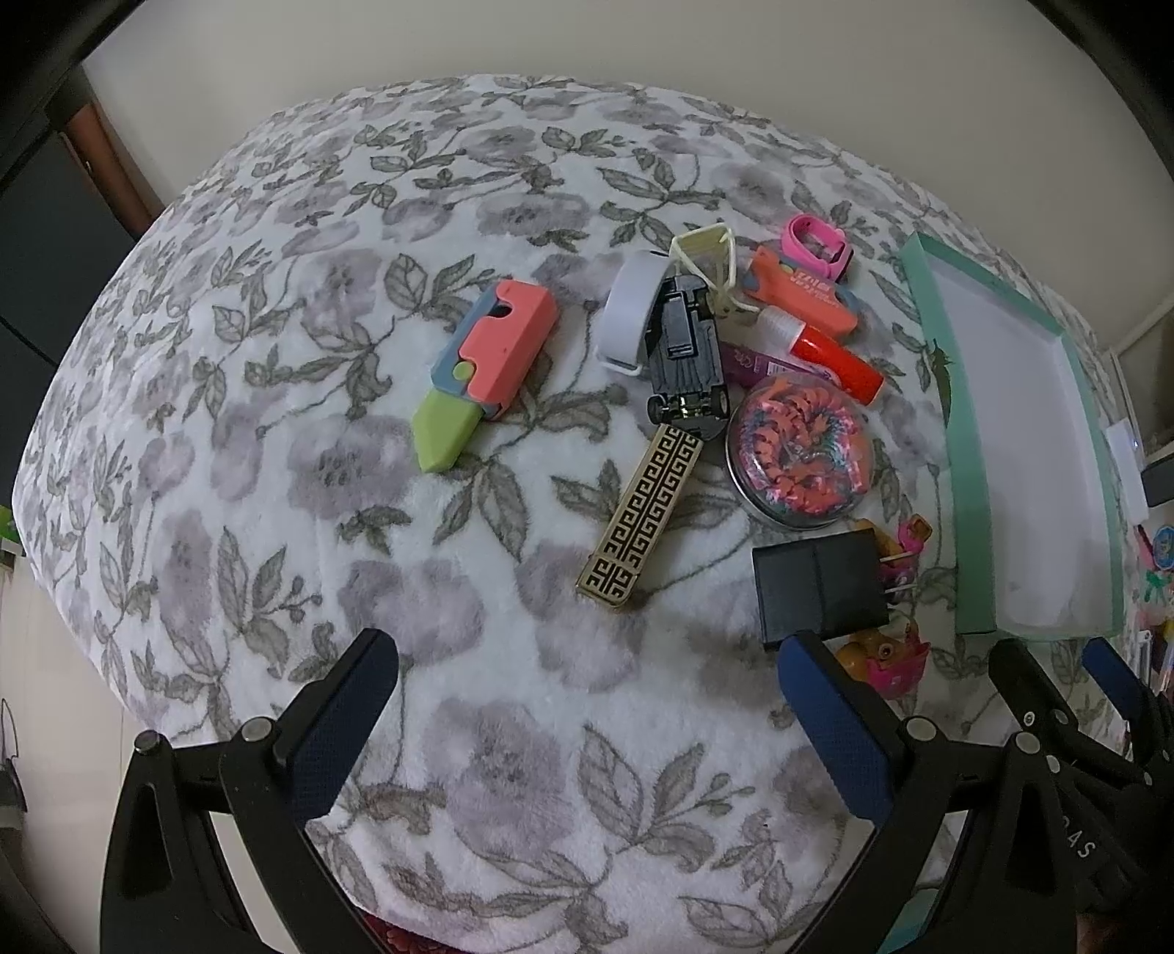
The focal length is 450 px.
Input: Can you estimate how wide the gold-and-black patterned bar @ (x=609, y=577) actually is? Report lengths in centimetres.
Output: 2.0 cm
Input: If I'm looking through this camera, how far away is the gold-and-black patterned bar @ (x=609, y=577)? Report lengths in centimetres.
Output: 17.3 cm
